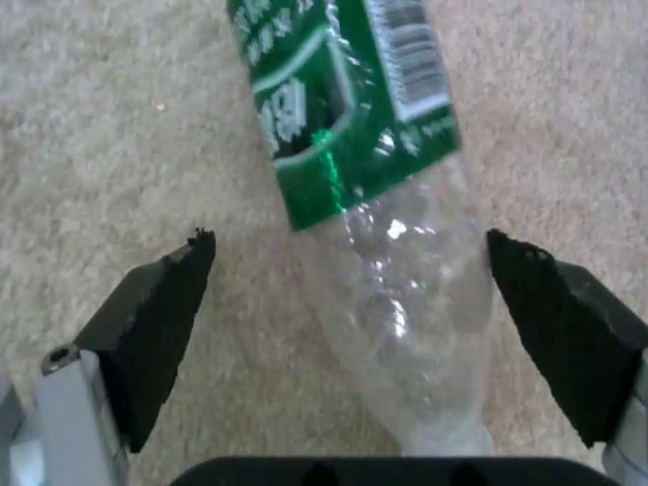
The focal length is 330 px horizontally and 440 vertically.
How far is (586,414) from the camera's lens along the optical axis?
0.082 meters

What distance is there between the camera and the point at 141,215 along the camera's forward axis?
0.399 ft

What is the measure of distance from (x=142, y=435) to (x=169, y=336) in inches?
0.77

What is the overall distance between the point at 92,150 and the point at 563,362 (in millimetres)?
161

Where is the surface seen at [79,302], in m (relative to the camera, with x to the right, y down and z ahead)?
(-0.086, 0.016, 0.114)

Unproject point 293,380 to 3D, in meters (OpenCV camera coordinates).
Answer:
(-0.012, 0.040, 0.128)

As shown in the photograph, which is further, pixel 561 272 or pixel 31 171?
pixel 31 171

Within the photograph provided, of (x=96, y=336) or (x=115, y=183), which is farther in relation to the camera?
(x=115, y=183)

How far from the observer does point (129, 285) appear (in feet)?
0.277

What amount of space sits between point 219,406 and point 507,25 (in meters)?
0.194

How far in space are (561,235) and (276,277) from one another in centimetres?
14.3

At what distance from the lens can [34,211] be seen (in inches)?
4.48

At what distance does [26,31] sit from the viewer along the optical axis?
0.119 m

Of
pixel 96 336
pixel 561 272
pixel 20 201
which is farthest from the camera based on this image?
pixel 20 201

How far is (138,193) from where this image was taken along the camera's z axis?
122 millimetres

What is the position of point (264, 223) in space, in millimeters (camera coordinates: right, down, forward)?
(-24, -6, 132)

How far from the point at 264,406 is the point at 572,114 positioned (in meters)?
0.190

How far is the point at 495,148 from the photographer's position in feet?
0.530

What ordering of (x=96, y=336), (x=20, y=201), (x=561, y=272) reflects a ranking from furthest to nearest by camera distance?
(x=20, y=201) > (x=561, y=272) > (x=96, y=336)

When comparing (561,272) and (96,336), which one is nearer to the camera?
(96,336)

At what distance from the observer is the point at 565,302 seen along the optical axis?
0.286 ft

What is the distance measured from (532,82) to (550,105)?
14 mm

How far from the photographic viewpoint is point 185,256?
0.099 meters
